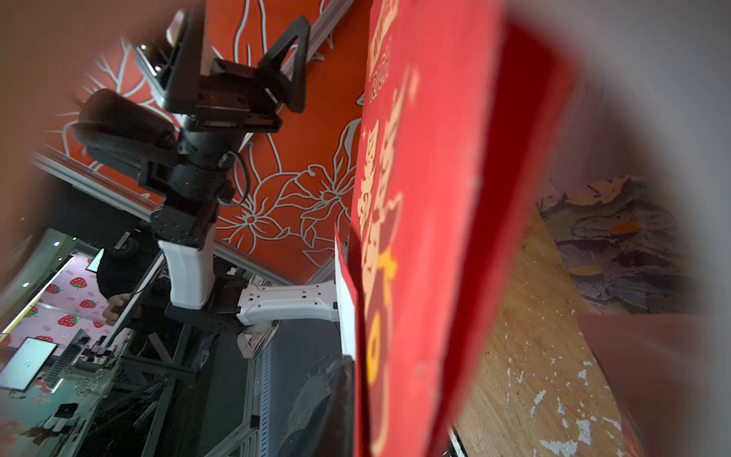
Relative to the spot at pixel x=604, y=441, how far back does the spot at pixel x=302, y=435 sit? Tell me briefly. -> About 287 millimeters further away.
At what distance from the camera does the spot at pixel x=261, y=158 appear? Tell me briefly. -> It's 647 millimeters away.
Which is closer to the camera if you compare the spot at pixel x=481, y=439 and the spot at pixel x=247, y=255? Tell me briefly. -> The spot at pixel x=481, y=439 sits closer.
From this vantage point, how far off is the spot at pixel x=104, y=157? Tell me briefly. -> I'd say 256 millimeters.
At what distance from the camera does the spot at pixel x=349, y=387 appear? Tell me briefly. -> Close to 75 millimeters.
Can you measure the spot at pixel x=604, y=441 to the spot at pixel x=261, y=158? Tell me briefly. -> Approximately 742 millimeters.
what is distance between the spot at pixel x=247, y=255 and the spot at pixel x=104, y=157
Tell me briefly. -> About 560 millimeters.
how far is the spot at pixel x=349, y=387 from the spot at pixel x=302, y=435 in real life
Tell me briefly. -> About 656 millimeters, straight-line.
